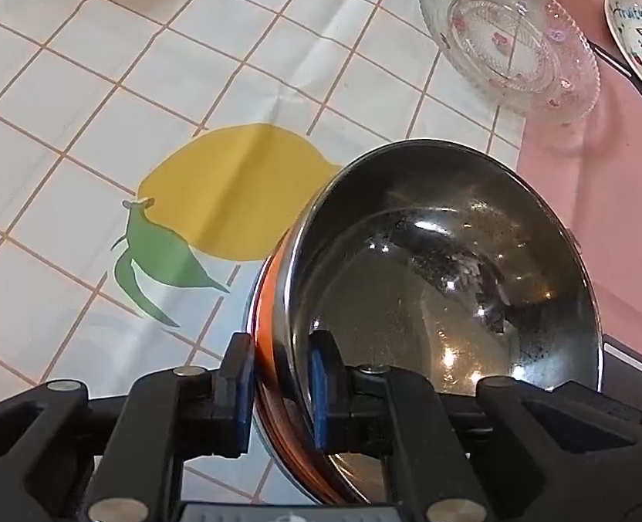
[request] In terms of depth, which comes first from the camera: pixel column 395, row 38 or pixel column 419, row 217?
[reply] Pixel column 419, row 217
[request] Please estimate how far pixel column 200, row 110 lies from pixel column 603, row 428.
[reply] 23.9 cm
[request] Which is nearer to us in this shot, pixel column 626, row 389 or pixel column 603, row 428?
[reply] Pixel column 603, row 428
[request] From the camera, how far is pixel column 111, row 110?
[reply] 25.7 cm
